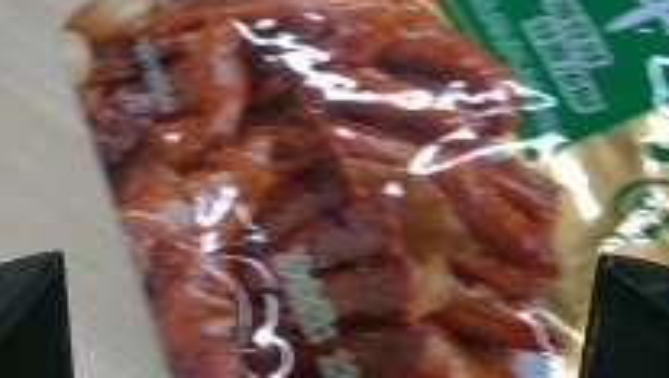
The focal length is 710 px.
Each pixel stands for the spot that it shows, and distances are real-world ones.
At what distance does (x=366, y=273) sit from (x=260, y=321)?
27mm

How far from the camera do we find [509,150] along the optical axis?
0.170 metres

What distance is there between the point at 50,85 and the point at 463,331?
0.134 meters

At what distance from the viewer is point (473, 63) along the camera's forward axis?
178 millimetres

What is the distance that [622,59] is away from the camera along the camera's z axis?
177 mm

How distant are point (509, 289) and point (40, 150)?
0.130 meters

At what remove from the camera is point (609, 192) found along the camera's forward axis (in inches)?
6.56

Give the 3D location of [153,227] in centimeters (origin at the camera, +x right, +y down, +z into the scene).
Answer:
(-4.6, 1.0, 17.4)

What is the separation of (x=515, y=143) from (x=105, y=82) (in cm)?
11.0

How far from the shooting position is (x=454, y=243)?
0.163 m

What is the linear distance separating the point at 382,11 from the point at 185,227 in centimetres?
7.5

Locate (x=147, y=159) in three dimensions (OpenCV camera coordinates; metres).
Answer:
(-0.049, -0.008, 0.182)

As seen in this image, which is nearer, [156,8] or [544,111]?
[544,111]

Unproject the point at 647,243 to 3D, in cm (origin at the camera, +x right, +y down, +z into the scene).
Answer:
(6.9, 1.3, 16.3)

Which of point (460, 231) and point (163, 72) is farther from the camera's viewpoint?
point (163, 72)

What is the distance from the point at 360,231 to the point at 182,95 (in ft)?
0.201

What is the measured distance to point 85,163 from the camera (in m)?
0.189

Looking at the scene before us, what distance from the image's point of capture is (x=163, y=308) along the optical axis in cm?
16.6

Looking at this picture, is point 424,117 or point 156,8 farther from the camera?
point 156,8

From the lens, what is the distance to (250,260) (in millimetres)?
166

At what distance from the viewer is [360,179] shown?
0.169 m
